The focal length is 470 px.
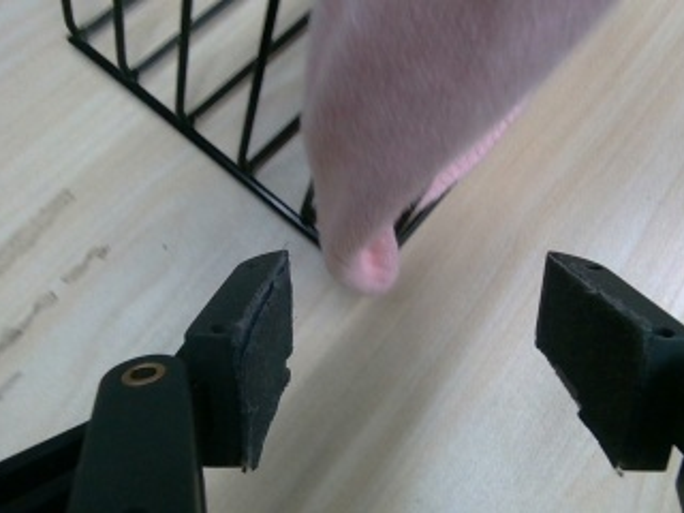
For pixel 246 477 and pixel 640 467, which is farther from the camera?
pixel 246 477

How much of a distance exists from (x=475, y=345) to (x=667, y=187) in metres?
0.109

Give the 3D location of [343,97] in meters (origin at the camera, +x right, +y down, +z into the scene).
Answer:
(0.000, -0.028, 0.083)

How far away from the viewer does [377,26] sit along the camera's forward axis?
0.232 feet

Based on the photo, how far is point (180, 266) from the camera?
0.576 ft

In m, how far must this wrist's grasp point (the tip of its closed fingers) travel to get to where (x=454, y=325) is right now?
0.064

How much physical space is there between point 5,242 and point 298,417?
0.125 m

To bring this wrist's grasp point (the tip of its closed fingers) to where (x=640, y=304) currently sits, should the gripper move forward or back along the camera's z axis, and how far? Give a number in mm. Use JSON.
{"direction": "back", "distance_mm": 39}

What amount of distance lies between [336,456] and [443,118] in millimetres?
122

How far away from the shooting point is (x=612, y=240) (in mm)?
178

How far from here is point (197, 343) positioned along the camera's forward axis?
0.234 feet

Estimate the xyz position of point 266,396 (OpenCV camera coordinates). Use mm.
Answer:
(-13, 25, 83)

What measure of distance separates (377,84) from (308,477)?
0.130 m

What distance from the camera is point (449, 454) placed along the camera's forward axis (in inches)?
6.16

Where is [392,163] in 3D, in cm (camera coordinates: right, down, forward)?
(1.0, -1.8, 8.9)

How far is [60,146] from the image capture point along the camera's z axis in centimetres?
19.0

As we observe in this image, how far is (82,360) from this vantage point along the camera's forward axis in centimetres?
16.6

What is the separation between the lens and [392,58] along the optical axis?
0.239 feet

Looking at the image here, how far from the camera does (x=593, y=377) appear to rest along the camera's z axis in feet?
0.260

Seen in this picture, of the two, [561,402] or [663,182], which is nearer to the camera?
[561,402]

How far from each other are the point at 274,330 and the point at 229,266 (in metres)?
0.092

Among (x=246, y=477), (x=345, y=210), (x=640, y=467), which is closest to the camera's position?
(x=640, y=467)

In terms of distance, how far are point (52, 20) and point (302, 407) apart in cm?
19.4

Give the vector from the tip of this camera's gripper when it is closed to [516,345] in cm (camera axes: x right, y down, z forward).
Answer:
(4.6, 2.5, 5.4)

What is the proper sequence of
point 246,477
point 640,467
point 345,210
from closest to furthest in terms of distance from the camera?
point 640,467 < point 345,210 < point 246,477

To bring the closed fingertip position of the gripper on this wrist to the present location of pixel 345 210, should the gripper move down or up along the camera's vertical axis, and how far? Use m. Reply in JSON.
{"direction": "up", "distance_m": 0.018}
